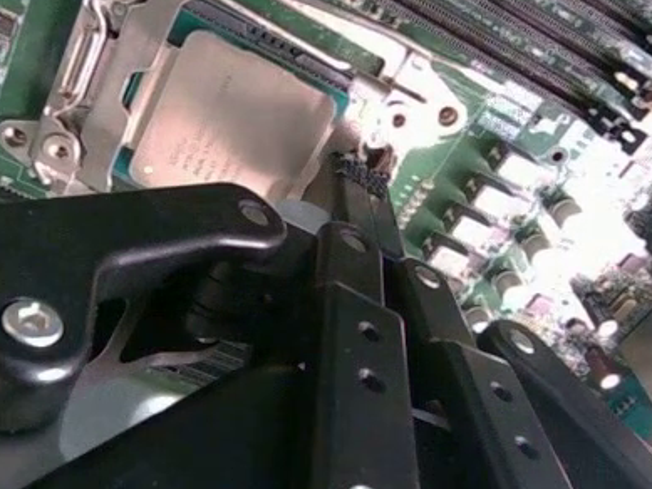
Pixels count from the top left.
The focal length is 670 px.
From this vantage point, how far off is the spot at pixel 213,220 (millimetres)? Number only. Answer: 106
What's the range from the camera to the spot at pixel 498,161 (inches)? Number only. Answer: 6.6
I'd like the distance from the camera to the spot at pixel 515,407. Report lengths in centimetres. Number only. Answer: 9.2
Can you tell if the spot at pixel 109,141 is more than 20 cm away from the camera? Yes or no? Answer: no
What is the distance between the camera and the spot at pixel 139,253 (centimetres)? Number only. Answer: 9.1
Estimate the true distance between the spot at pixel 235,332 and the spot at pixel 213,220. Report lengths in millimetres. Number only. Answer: 19
